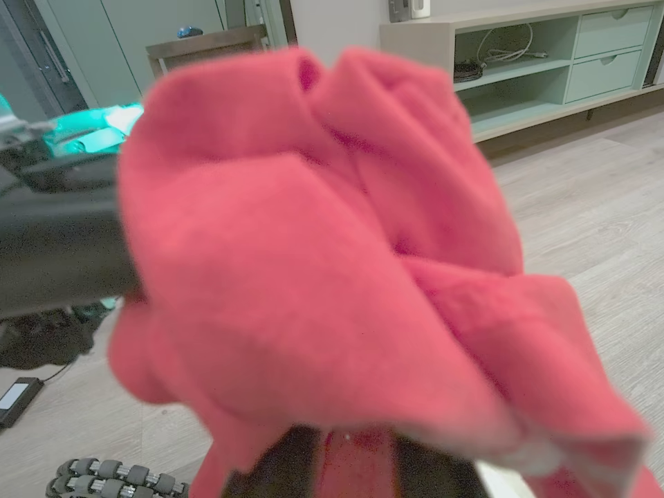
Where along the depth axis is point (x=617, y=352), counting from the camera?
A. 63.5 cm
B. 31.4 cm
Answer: A.
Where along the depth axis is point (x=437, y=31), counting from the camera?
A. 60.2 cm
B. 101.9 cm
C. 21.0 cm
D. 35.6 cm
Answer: B.
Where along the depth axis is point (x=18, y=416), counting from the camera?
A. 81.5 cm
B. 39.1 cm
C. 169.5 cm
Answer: A.
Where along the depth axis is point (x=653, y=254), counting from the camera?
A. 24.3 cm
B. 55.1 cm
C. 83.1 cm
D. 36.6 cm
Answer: C.
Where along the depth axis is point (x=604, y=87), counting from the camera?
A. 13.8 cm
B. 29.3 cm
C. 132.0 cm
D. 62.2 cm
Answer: C.
